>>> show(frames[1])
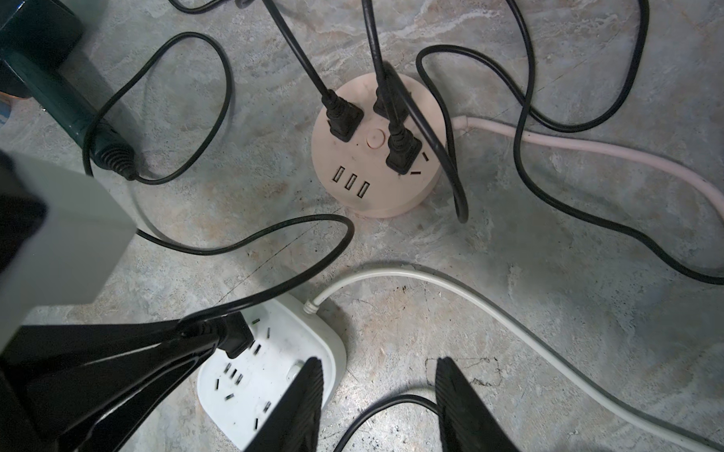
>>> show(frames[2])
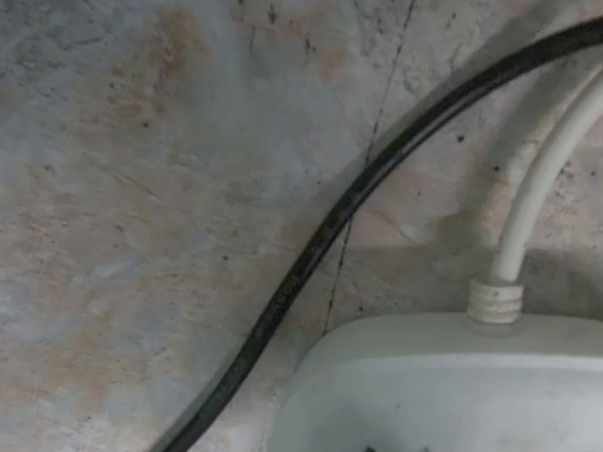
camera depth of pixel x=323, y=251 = 5 inches.
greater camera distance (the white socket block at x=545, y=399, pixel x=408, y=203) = Pixel x=408, y=203.
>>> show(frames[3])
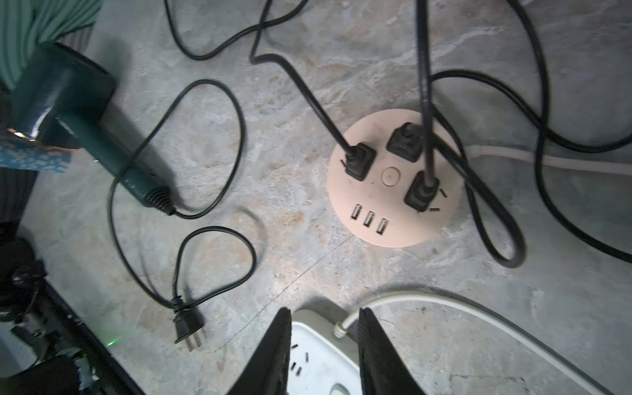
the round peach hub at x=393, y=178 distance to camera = 7 inches.
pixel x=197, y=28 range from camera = 11 inches.
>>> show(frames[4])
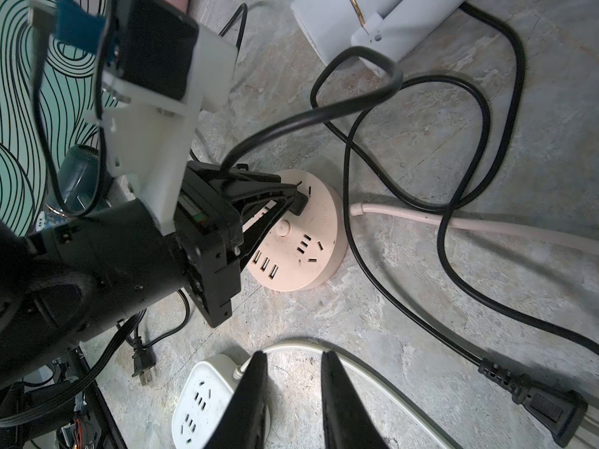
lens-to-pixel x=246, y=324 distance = 11 inches.
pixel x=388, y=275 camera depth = 8 inches.
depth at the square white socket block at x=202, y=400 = 10 inches.
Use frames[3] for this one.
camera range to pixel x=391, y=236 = 7 inches.
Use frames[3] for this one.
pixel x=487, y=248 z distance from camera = 7 inches.
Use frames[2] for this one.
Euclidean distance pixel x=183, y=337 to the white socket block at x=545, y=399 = 3 inches.
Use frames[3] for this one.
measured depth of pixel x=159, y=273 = 11 inches.
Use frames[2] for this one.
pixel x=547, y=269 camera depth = 5 inches.
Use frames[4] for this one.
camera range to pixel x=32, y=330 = 4 inches.
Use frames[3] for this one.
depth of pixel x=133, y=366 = 11 inches.
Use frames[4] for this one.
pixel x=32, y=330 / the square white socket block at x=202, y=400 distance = 8 inches.
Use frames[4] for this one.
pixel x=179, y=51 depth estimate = 4 inches.
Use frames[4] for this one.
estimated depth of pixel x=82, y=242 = 4 inches.
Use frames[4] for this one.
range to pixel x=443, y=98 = 8 inches.
